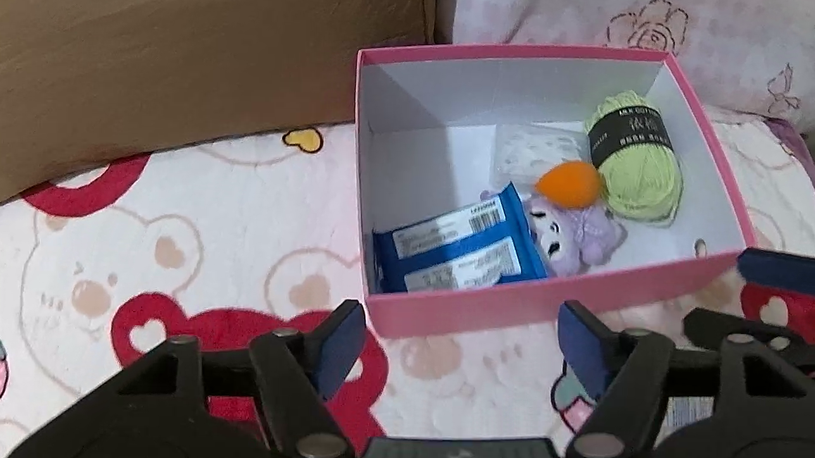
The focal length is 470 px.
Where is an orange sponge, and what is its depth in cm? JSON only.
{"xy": [570, 184], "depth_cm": 38.0}
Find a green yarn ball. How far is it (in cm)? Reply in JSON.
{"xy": [639, 170], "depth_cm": 38.4}
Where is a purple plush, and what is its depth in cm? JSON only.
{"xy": [570, 233], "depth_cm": 38.1}
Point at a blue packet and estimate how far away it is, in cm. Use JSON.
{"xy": [458, 252], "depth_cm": 37.2}
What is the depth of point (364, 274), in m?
0.270
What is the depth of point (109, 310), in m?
0.337
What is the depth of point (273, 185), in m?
0.416
